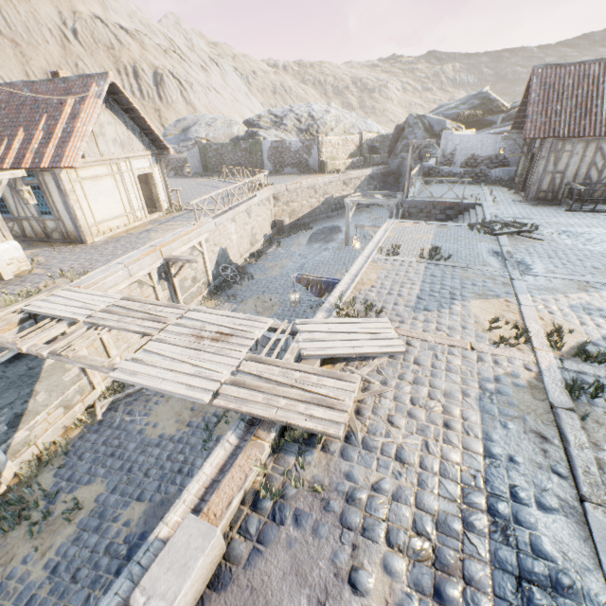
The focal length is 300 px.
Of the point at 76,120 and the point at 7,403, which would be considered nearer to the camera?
the point at 7,403

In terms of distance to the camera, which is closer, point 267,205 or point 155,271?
point 155,271

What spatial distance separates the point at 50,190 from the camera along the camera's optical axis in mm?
11820

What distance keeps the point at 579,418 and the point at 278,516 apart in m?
4.44

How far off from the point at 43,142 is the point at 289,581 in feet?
51.9

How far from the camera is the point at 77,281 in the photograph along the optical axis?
9.27 metres

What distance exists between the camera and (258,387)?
4.80 metres

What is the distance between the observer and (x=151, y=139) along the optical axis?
15180mm

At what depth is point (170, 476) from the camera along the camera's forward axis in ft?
23.8

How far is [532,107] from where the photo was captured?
1477cm

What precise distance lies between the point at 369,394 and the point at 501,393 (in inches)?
82.6

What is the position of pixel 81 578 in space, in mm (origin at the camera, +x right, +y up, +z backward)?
(-4130, -5138, -5660)

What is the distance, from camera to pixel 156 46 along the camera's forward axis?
58.4 m

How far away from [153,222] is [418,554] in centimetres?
1663

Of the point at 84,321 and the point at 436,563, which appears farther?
the point at 84,321

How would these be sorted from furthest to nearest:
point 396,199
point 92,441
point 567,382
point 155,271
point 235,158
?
point 235,158
point 396,199
point 155,271
point 92,441
point 567,382

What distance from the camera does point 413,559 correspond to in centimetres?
305

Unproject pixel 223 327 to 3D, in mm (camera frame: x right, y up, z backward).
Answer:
(-1671, -510, -6402)

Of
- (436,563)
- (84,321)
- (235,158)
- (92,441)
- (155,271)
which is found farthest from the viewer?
(235,158)

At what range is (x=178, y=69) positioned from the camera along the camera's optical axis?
57.5m

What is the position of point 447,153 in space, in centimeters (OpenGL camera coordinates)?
(1038, 1072, -2178)

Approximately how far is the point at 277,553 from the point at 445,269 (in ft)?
27.0

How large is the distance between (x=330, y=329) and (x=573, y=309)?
5613 millimetres
